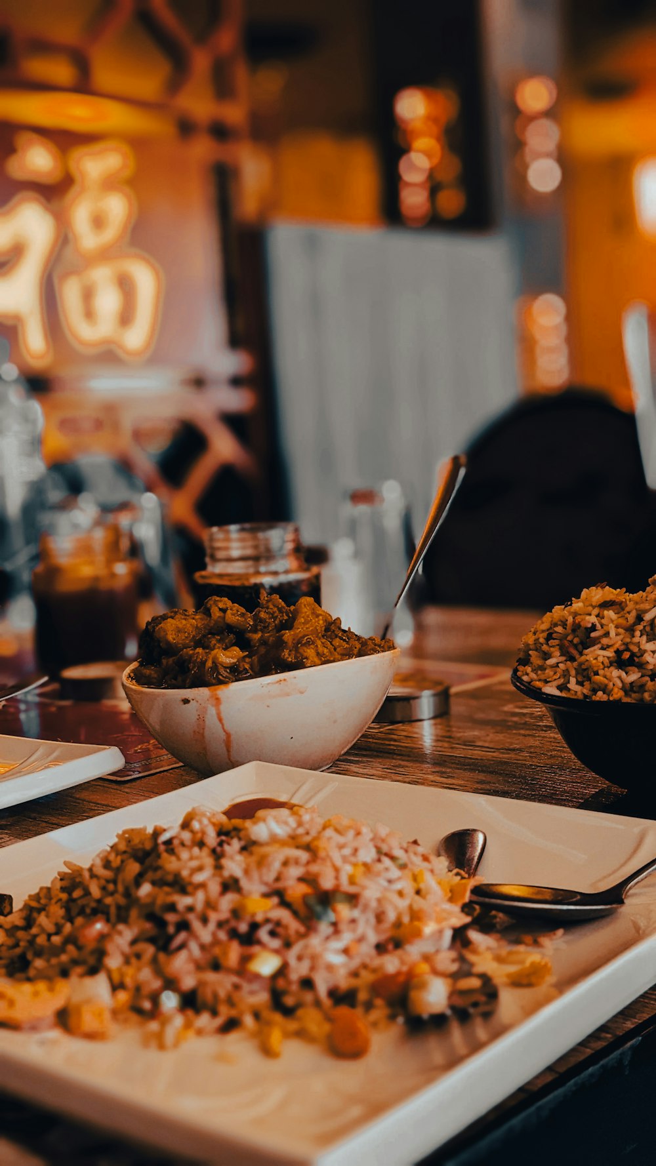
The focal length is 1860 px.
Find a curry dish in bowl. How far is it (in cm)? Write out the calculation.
Location: (258, 684)
Endpoints: (123, 684), (389, 684)
Size in pixels = 389 - 123 = 266 px
Real size ≈ 14.3 cm
Distance from the camera = focal length × real size / size in pixels = 1860 × 14.3 / 266 = 100.0 cm
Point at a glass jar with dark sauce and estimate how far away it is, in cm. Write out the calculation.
Location: (256, 564)
Endpoints: (196, 572), (319, 568)
Size in pixels = √((319 - 196)² + (572 - 568)²) = 123 px
Real size ≈ 8.2 cm
Distance from the camera = focal length × real size / size in pixels = 1860 × 8.2 / 123 = 124.0 cm
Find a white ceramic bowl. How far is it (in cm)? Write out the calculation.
Location: (267, 714)
Endpoints: (148, 728), (384, 698)
Size in pixels = √((384 - 148)² + (728 - 698)²) = 238 px
Real size ≈ 12.7 cm
Distance from the camera = focal length × real size / size in pixels = 1860 × 12.7 / 238 = 99.3 cm
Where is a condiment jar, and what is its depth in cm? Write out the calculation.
Location: (84, 599)
Endpoints: (79, 662), (94, 527)
Size in pixels = √((94 - 79)² + (662 - 527)²) = 136 px
Real size ≈ 10.3 cm
Distance from the camera = focal length × real size / size in pixels = 1860 × 10.3 / 136 = 140.9 cm
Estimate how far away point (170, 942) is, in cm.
74.6
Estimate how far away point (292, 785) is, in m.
0.940
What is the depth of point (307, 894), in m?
0.753
